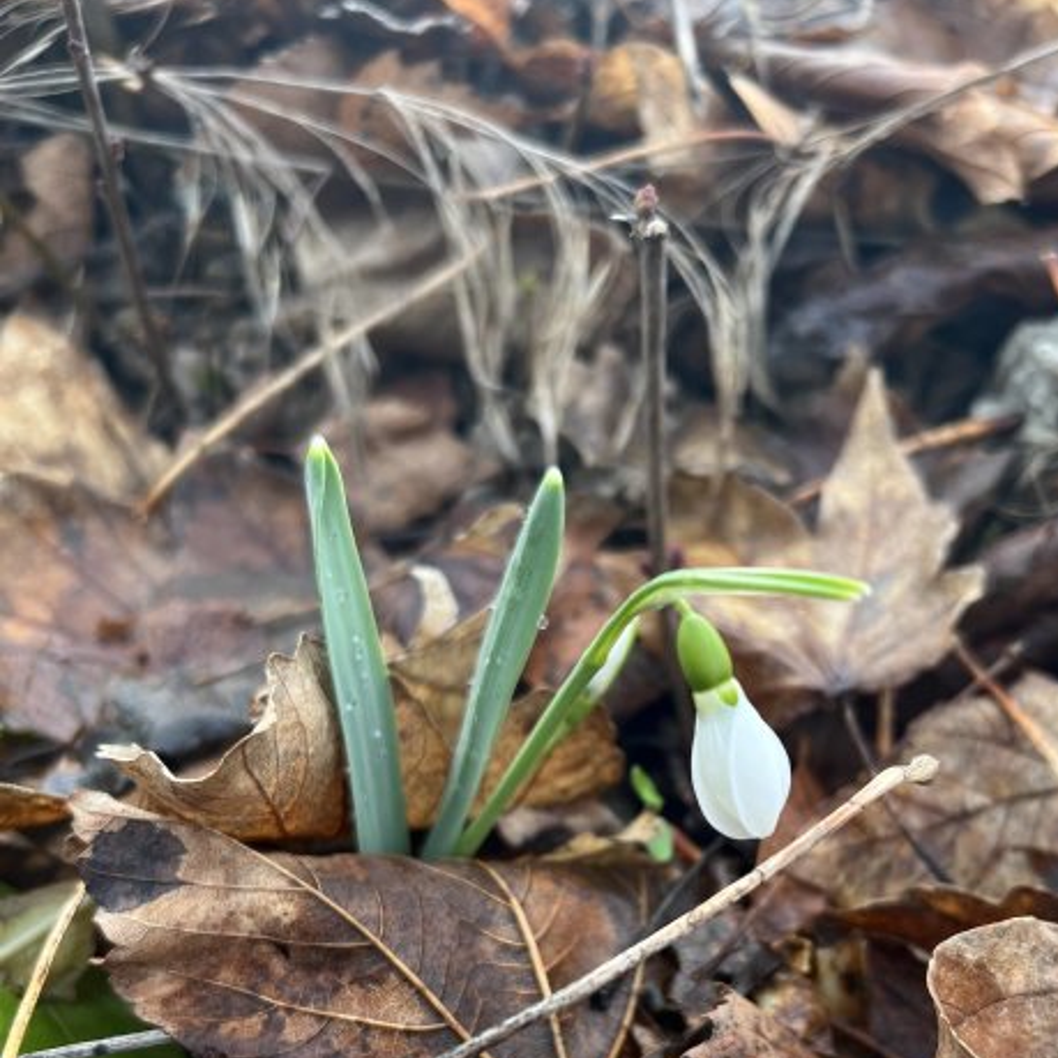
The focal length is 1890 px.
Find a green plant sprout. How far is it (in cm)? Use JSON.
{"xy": [501, 660], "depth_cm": 22.6}
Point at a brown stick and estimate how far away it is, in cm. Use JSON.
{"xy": [296, 376], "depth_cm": 31.0}
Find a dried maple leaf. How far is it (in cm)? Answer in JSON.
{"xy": [349, 950], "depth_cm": 22.4}
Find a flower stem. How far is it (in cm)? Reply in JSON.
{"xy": [607, 641], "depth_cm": 21.7}
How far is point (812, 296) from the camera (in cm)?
33.5
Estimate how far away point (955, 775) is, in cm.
26.3
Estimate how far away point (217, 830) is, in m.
0.225
